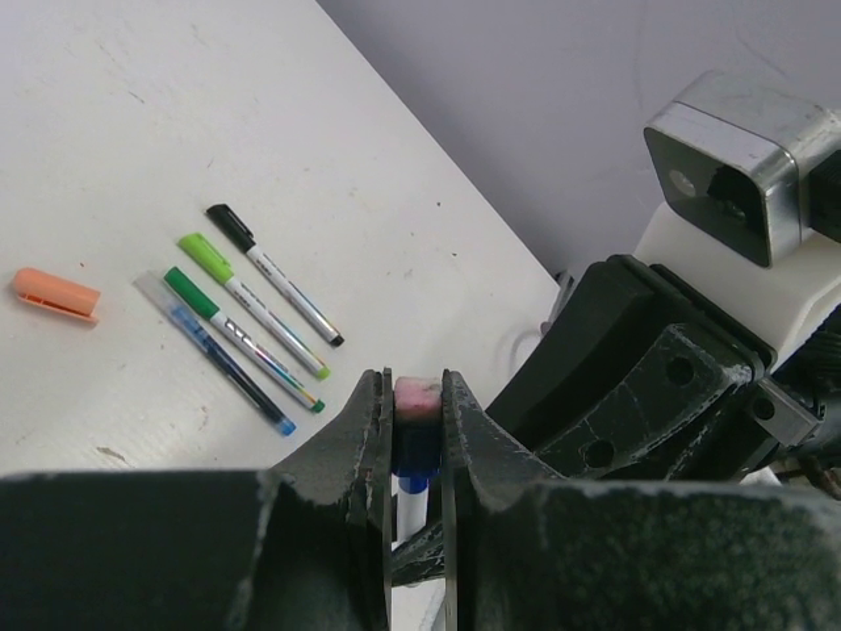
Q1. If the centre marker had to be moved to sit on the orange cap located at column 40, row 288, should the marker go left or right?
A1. left

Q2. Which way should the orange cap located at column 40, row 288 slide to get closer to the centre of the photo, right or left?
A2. right

